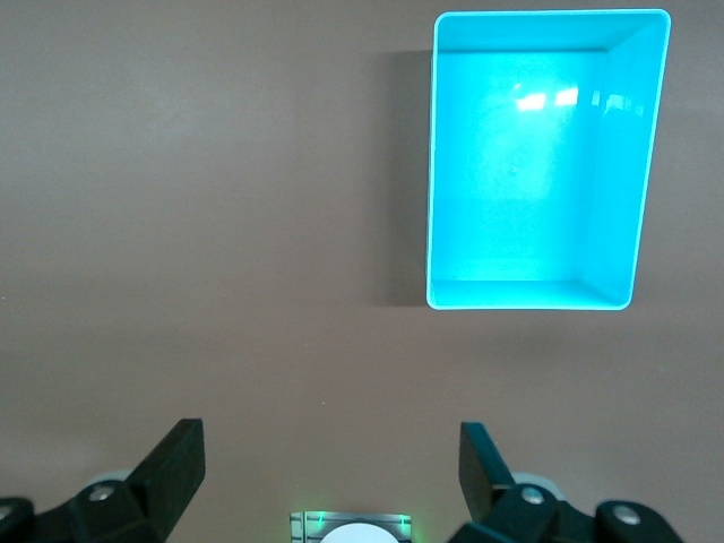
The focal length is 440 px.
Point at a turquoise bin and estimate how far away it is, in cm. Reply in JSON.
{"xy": [544, 104], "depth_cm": 55.8}
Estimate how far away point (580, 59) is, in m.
0.545
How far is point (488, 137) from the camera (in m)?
0.570
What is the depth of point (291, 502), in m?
0.705
